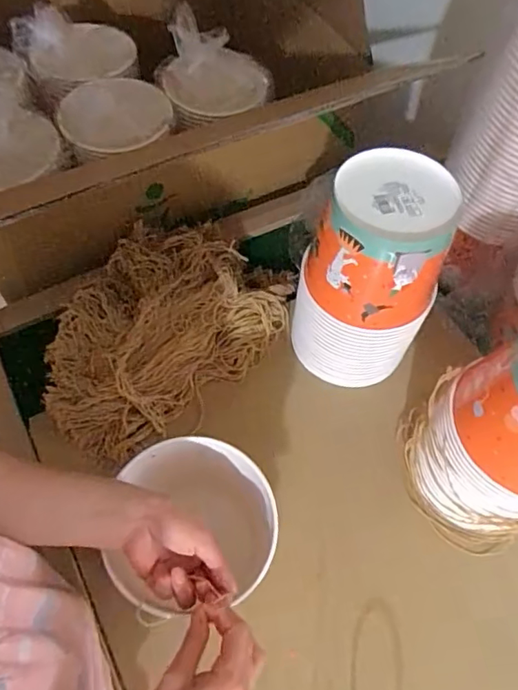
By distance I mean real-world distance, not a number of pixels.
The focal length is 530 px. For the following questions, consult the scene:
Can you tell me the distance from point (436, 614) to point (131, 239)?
0.641 metres

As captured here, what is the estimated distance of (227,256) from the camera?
2.468ft

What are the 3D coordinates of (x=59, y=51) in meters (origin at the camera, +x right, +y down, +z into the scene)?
(-0.321, -0.472, 0.854)

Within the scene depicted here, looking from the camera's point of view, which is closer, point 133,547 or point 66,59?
point 133,547

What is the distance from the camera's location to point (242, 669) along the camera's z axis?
39.5 cm

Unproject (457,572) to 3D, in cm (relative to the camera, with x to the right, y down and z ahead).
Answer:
(22.7, 26.1, 60.8)

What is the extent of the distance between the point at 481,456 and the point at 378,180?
29.6cm

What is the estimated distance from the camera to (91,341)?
70.1 cm

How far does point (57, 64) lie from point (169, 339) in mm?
512

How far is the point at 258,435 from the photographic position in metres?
0.688

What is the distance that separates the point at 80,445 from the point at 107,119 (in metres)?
0.475

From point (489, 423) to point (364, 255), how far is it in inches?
7.87

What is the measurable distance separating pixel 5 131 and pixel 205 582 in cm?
66.2

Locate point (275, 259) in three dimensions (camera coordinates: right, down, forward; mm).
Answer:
(27, -136, 840)

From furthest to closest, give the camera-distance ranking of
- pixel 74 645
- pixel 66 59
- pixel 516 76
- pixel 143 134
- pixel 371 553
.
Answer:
pixel 66 59
pixel 143 134
pixel 371 553
pixel 516 76
pixel 74 645

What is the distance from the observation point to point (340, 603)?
1.951ft

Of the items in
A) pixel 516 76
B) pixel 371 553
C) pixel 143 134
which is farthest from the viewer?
pixel 143 134

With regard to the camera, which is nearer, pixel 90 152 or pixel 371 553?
pixel 371 553

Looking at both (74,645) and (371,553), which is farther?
(371,553)

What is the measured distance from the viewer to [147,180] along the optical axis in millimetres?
820

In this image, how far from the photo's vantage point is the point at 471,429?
1.734 feet

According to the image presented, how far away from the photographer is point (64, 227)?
779mm

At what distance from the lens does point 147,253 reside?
2.540ft
